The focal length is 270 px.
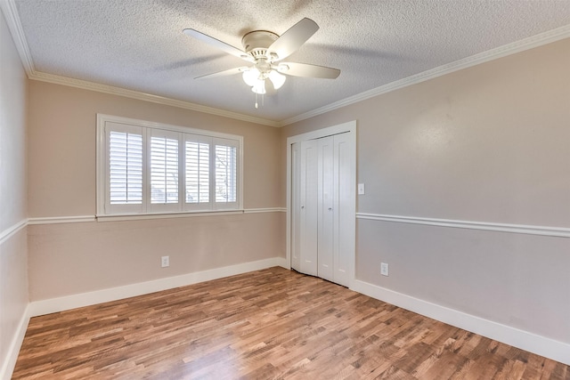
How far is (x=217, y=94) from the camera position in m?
3.12

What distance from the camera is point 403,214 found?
2775 mm

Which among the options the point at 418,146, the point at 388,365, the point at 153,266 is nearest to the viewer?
the point at 388,365

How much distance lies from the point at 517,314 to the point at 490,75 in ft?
6.21

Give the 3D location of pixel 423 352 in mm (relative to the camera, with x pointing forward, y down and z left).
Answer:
(2002, 1200, -1020)

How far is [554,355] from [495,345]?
0.33 metres

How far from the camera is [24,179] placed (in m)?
2.36

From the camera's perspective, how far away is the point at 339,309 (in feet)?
9.00

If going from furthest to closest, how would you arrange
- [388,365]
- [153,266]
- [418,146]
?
1. [153,266]
2. [418,146]
3. [388,365]

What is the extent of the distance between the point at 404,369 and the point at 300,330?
2.74ft

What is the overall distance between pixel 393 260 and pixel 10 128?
10.9 feet

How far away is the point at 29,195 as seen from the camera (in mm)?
2508

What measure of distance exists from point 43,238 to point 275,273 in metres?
2.65

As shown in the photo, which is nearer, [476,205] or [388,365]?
[388,365]

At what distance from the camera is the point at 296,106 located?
3537 mm

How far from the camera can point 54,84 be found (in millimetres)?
2639

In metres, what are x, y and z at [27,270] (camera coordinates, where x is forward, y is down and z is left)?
(2.46, 0.73, 2.34)

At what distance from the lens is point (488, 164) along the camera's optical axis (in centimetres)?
222

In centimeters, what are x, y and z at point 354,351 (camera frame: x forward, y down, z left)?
(202, 120, -52)

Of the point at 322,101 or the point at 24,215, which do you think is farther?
the point at 322,101

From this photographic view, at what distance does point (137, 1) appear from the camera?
160cm

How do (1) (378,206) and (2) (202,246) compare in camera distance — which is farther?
(2) (202,246)

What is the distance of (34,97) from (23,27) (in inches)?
37.5
